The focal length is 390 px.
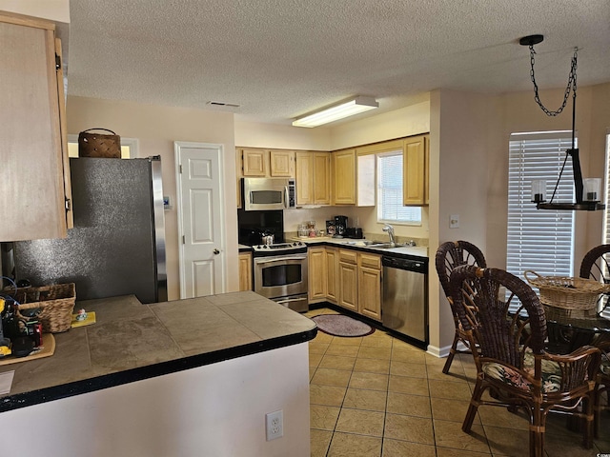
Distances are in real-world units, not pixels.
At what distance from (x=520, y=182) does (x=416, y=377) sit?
2093mm

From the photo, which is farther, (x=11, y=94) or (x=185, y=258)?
(x=185, y=258)

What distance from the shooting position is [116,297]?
7.58 feet

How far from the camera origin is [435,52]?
2.58m

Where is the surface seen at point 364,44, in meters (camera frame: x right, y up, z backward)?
(0.36, 1.12, -2.40)

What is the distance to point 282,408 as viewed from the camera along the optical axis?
5.68 ft

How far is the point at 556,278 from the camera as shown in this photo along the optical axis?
2.71 meters

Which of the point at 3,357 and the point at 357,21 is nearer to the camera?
the point at 3,357

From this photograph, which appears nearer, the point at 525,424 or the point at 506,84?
the point at 525,424

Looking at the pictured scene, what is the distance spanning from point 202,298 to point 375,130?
3.19m

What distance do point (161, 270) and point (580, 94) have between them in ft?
12.6

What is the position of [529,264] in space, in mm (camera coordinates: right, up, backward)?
(2155, -343, -3783)

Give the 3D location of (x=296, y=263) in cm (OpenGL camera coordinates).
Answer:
(-10, -43, -490)

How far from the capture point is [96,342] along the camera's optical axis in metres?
1.57

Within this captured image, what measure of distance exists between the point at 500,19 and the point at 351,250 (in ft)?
9.84

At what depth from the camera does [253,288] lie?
4.67 m

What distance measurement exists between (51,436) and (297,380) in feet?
3.05

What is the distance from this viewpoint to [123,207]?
2342 mm

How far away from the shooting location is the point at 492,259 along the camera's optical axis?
3.87 meters

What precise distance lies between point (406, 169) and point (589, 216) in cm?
169

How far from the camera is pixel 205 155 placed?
4.11 meters

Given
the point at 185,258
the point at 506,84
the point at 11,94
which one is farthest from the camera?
the point at 185,258

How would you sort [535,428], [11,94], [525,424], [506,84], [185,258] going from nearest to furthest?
[11,94]
[535,428]
[525,424]
[506,84]
[185,258]
